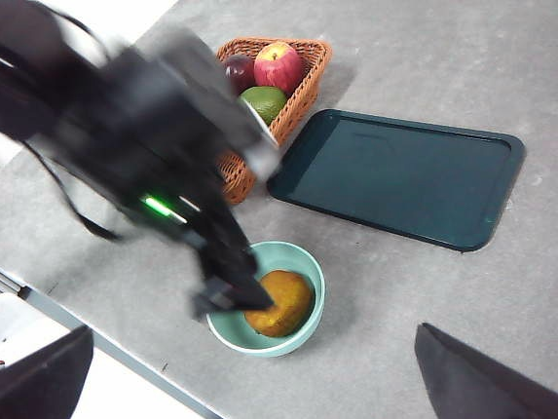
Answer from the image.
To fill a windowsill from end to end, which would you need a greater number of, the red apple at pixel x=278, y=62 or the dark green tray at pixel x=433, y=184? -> the red apple
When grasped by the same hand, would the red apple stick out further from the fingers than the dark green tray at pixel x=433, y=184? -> no
